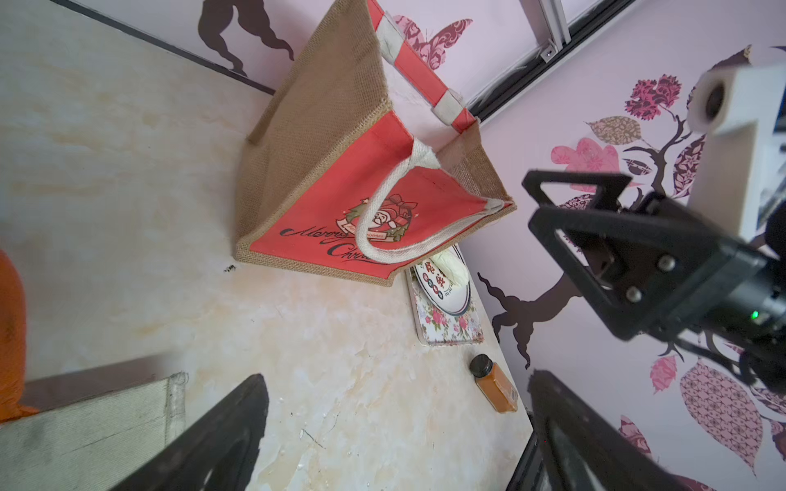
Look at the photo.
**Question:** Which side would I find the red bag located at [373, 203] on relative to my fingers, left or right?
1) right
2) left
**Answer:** 2

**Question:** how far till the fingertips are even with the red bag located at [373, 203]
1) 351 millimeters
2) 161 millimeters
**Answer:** 2

